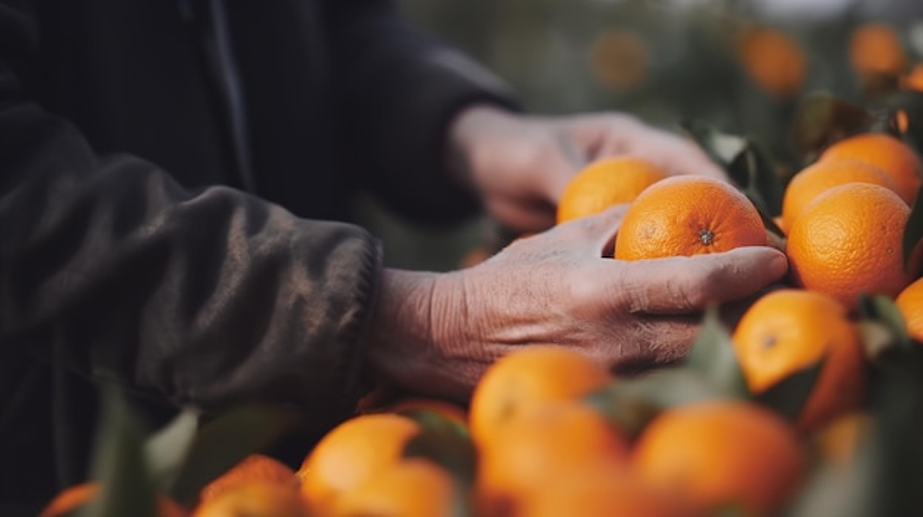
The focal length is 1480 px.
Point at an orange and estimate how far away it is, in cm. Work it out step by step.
Location: (687, 220)
Endpoints: (620, 227), (758, 212)
Span in pixels = sqrt((758 - 620)^2 + (227 - 212)^2) = 139 px
True span: about 7.0 cm
Distance = focal length * true span / span in pixels = 1480 * 7.0 / 139 = 74.5 cm
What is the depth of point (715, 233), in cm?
74.3
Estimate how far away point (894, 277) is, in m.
0.733
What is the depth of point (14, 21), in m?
0.851
